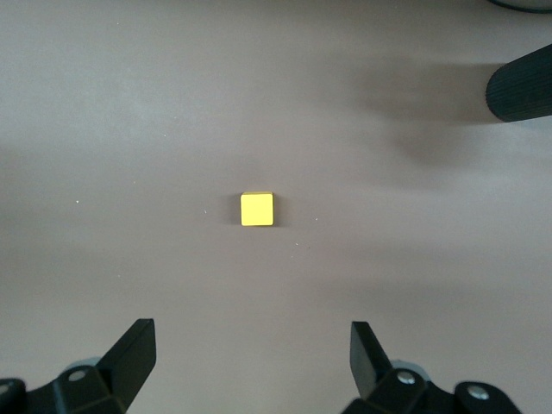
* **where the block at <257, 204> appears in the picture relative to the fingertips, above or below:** above
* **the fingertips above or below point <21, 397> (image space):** above
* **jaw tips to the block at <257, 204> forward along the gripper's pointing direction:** 14.4 inches
